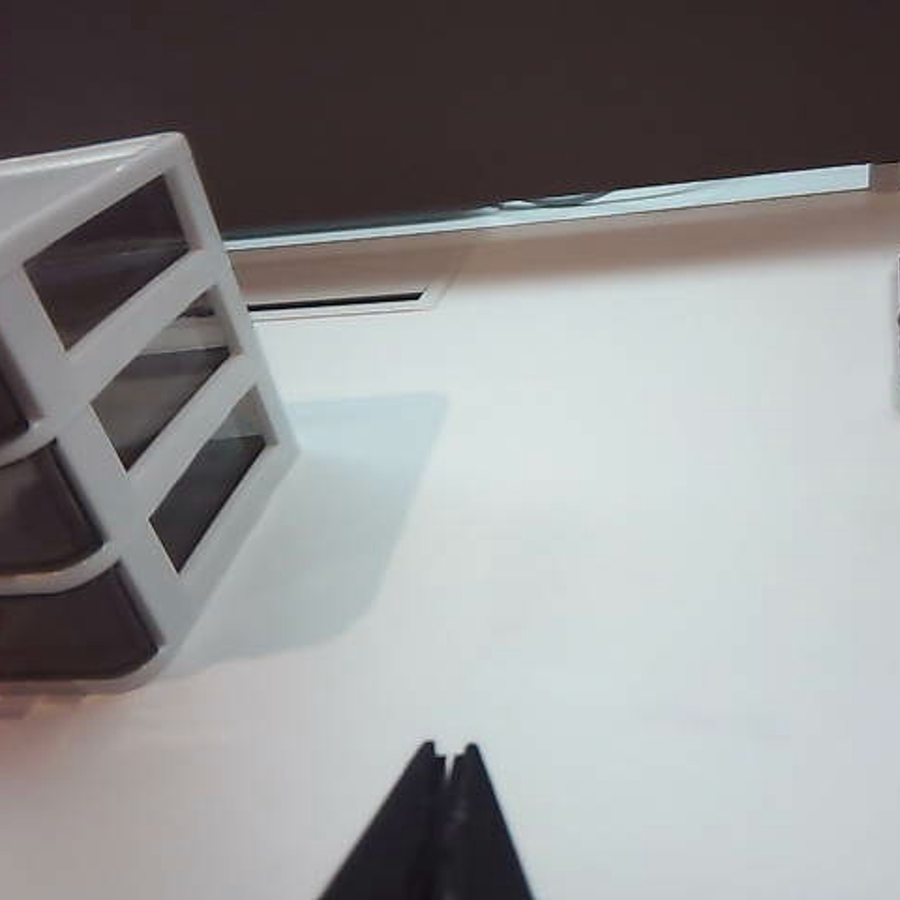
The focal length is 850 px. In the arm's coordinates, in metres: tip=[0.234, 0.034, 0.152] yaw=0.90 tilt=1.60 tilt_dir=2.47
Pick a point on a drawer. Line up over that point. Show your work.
Drawer: pixel (74, 415)
Spot straight below the gripper: below the picture
Error right in the picture ≈ -0.148 m
Error up in the picture ≈ 0.177 m
Picture right, in the arm's axes = (cos(yaw), sin(yaw)) = (cos(0.90), sin(0.90)) = (0.622, 0.783)
Picture up, in the arm's axes = (-sin(yaw), cos(yaw)) = (-0.783, 0.622)
Move = error right × picture right + error up × picture up = -0.148 × (0.622, 0.783) + 0.177 × (-0.783, 0.622) = (-0.231, -0.006) m
Goal = tip + move = (0.234, 0.034) + (-0.231, -0.006) = (0.003, 0.028) m
Length of the move = √((-0.231)² + (-0.006)²) = 0.231 m
Lined up already (within 0.02 m)? 0.231 ≥ 0.02, so no
